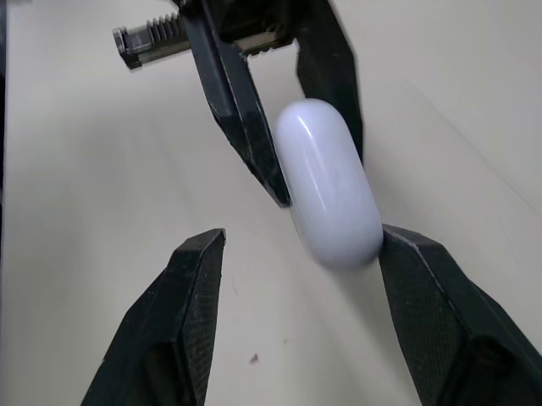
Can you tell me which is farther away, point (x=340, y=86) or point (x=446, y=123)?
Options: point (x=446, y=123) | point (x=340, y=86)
point (x=446, y=123)

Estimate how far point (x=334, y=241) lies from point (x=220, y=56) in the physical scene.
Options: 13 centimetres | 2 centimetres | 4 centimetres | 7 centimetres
7 centimetres

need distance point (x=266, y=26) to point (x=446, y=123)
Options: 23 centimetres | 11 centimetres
23 centimetres

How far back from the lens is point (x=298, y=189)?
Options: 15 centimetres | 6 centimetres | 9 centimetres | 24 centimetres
9 centimetres

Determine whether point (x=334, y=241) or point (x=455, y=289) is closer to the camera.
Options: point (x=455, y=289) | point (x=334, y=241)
point (x=455, y=289)

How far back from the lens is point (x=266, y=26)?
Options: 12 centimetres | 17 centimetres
12 centimetres

